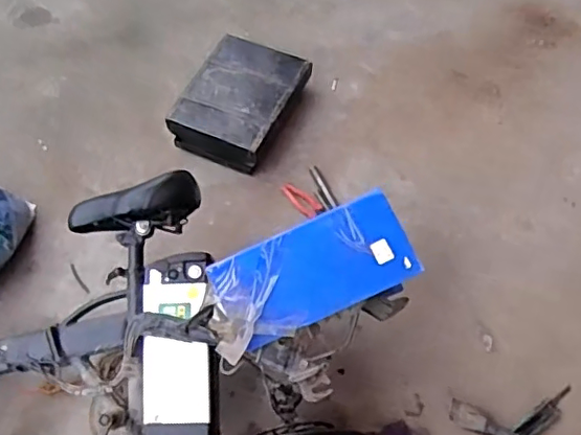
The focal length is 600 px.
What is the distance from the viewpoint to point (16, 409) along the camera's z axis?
1.196 meters

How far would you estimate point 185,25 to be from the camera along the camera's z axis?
1.704 meters

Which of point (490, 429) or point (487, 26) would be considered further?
point (487, 26)

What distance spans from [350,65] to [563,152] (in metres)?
0.549

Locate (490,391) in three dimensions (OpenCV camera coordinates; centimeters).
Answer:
(40.0, 35.6, 124.3)

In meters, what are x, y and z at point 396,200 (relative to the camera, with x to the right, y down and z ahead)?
(0.238, -0.036, 1.436)

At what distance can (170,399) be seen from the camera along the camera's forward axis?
3.474 feet

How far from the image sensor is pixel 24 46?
1596 mm

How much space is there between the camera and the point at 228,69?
4.904ft

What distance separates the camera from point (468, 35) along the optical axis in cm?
161.4

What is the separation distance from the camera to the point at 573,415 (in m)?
1.225

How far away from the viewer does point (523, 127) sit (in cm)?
153.2

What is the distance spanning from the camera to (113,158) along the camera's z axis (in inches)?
60.65

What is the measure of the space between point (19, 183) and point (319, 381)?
91.2 centimetres

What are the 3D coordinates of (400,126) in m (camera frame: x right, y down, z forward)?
(0.261, -0.219, 1.535)

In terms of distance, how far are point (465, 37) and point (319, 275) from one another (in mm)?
873

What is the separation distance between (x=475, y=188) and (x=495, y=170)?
0.069 meters

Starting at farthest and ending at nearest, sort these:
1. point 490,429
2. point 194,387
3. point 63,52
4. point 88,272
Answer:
point 63,52 → point 88,272 → point 490,429 → point 194,387

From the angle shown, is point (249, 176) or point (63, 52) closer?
point (249, 176)

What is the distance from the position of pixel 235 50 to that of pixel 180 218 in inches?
22.16

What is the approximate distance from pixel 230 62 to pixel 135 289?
0.666 metres

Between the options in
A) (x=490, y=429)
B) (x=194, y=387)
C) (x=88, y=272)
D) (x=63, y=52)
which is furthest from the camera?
(x=63, y=52)
